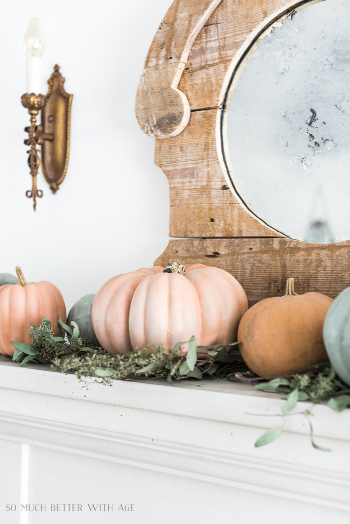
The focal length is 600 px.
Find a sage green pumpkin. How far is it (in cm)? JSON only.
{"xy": [83, 317], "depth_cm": 95.8}
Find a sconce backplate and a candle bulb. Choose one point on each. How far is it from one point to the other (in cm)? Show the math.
Sconce backplate: pixel (57, 129), depth ≈ 121.5 cm
Candle bulb: pixel (34, 55), depth ≈ 116.6 cm
Gap in the image plane ≈ 13.8 cm
Depth gap = 121.5 - 116.6 = 4.9 cm
Distance = √(gap in the image plane² + depth gap²) = √(13.8² + 4.9²) = 14.6 cm
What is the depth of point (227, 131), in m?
1.004
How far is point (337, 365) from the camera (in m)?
0.716
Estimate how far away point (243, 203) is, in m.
0.991
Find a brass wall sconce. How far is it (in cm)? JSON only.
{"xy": [50, 117], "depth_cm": 122.2}
